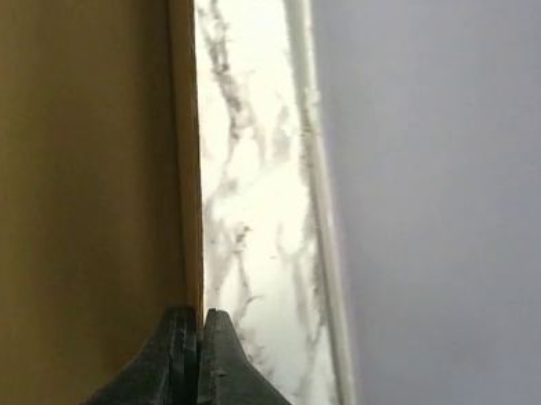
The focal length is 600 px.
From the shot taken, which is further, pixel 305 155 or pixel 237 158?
pixel 305 155

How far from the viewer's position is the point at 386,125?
484mm

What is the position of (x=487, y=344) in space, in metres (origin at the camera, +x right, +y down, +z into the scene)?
(0.171, 0.114, 0.482)

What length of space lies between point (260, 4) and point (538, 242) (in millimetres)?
258

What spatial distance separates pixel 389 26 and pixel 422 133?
0.082 m

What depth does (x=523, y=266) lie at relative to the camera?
0.447 meters

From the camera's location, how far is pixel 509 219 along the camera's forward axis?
1.458 feet

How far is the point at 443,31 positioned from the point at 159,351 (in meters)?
0.387

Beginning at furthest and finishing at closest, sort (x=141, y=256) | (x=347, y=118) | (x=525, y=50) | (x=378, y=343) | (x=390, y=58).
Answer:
(x=378, y=343), (x=347, y=118), (x=390, y=58), (x=525, y=50), (x=141, y=256)

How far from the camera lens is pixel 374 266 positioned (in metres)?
0.528

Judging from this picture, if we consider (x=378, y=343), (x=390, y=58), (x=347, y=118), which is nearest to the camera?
(x=390, y=58)

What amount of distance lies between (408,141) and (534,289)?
142 mm

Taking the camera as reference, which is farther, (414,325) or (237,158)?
(414,325)

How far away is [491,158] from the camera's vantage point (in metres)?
0.440

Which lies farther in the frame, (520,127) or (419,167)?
(419,167)

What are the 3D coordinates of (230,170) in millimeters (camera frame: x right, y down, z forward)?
(-29, -21, 418)

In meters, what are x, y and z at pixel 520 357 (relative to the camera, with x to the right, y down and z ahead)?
(0.191, 0.120, 0.468)

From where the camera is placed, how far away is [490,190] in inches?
17.59

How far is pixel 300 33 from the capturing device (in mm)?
477

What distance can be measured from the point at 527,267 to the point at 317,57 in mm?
226

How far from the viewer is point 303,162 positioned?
1.587 ft

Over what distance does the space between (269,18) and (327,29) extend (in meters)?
0.067

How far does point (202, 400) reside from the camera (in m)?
0.084
